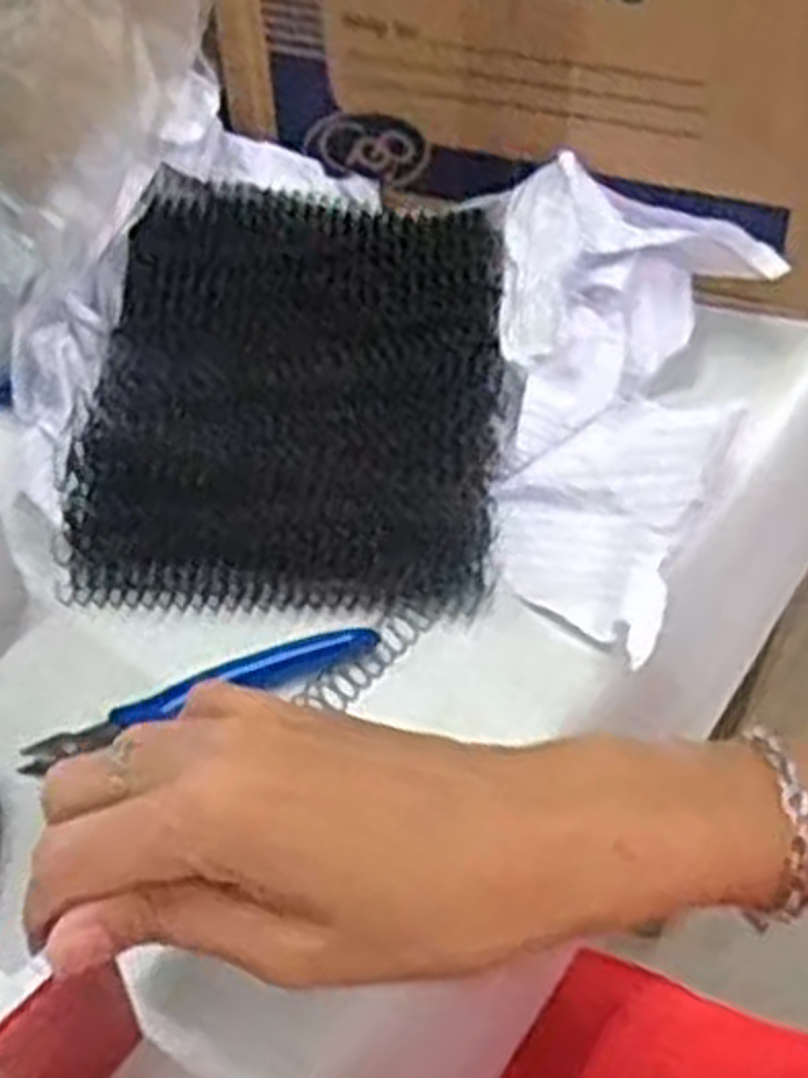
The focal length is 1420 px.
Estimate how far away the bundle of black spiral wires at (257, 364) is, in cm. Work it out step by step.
Opposite edges: (283, 191), (283, 608)
True size ≈ 17.0 cm
Size in the image = 608 − 191 = 417 px
Distance = focal length × true size / size in the image = 1420 × 17.0 / 417 = 57.9 cm
